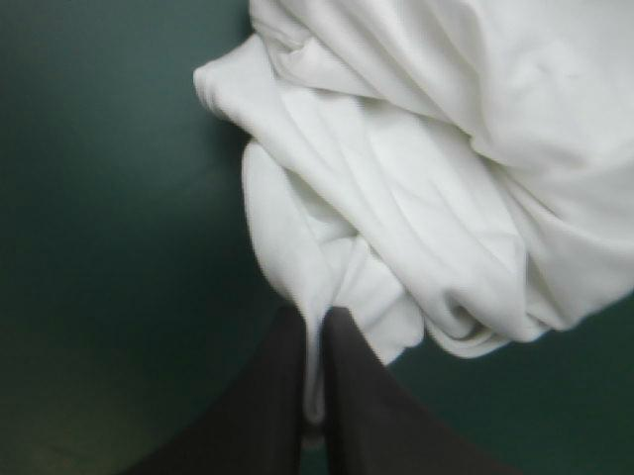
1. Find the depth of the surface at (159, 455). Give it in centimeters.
Around 6.2 cm.
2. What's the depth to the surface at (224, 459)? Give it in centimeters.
6.1 cm, roughly.
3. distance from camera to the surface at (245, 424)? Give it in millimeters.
About 70 mm.
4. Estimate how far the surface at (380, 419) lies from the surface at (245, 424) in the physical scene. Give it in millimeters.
Around 20 mm, point to point.
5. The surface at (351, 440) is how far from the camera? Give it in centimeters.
Around 6.6 cm.
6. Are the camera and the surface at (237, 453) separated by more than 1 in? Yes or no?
yes
